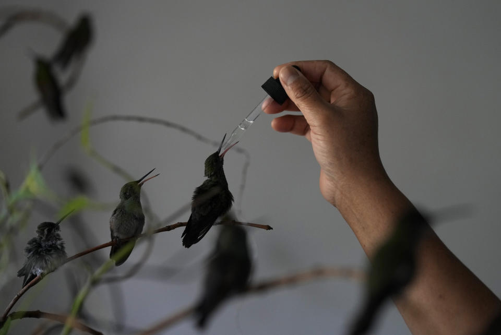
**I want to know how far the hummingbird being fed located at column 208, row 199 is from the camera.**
In camera coordinates, the hummingbird being fed located at column 208, row 199 has a depth of 16.5 inches.

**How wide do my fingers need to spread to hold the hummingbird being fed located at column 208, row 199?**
Edge to edge, the hummingbird being fed located at column 208, row 199 spans 1.3 inches.

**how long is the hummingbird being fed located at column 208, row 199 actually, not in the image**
Measured along its longest side, the hummingbird being fed located at column 208, row 199 is about 4.0 inches.

